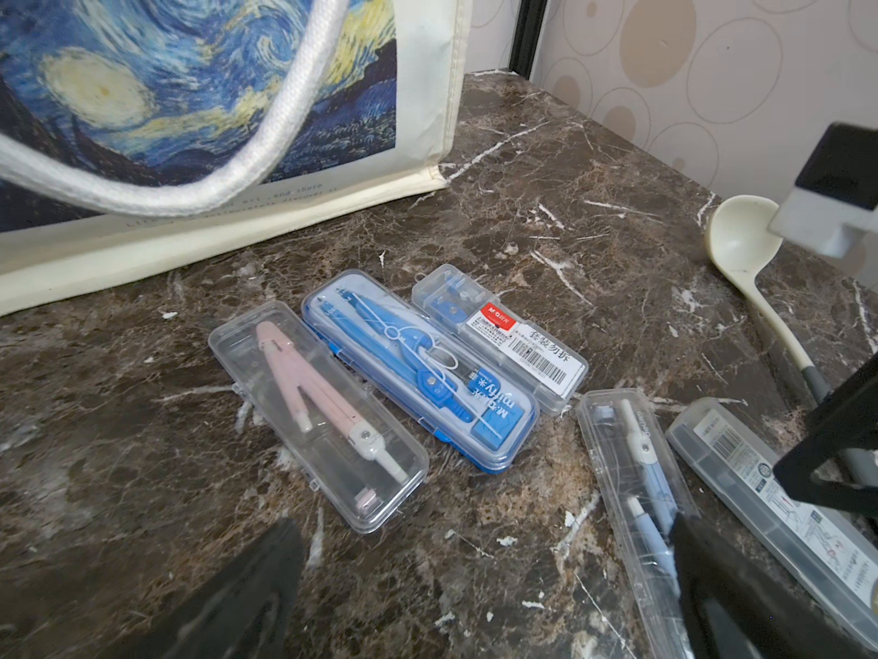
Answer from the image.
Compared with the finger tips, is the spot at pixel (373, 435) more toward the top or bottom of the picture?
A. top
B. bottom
A. top
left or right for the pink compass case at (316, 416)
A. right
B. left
B. left
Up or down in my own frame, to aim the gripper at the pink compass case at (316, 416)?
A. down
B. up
A. down
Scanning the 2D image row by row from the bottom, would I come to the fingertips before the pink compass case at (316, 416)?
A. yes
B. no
A. yes
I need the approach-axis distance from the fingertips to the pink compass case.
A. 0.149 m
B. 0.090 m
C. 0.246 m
B. 0.090 m
